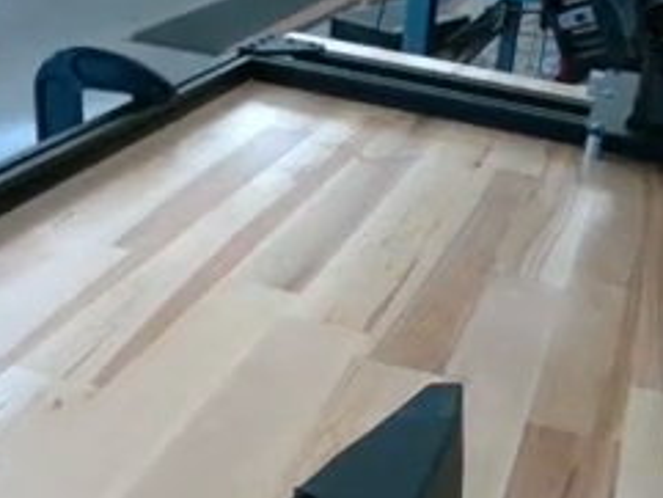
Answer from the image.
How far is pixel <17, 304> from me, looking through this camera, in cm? About 46.0 cm.
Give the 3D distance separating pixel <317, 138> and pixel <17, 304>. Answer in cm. About 29.6 cm.
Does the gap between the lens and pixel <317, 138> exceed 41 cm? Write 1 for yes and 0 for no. 1
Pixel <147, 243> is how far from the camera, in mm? About 525 mm.
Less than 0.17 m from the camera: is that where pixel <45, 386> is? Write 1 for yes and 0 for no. 0
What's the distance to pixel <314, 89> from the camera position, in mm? About 803 mm.
